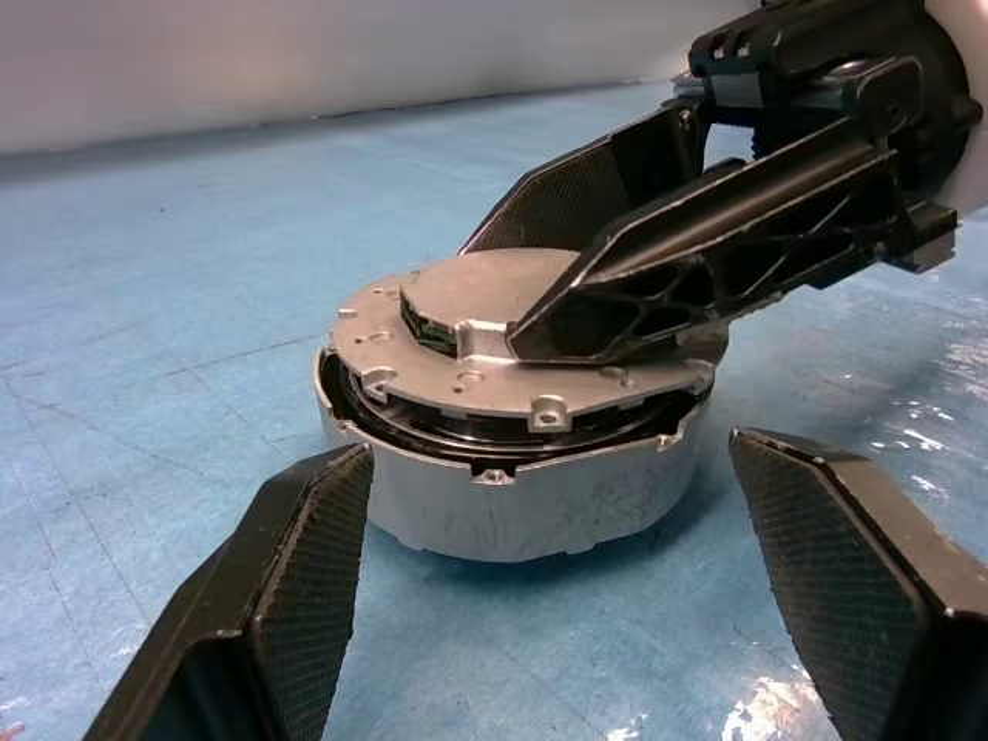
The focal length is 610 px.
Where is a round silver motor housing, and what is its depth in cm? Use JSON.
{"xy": [510, 462], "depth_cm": 10.9}
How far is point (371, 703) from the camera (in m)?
0.102
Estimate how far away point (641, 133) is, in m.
0.158
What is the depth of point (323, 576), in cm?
7.9
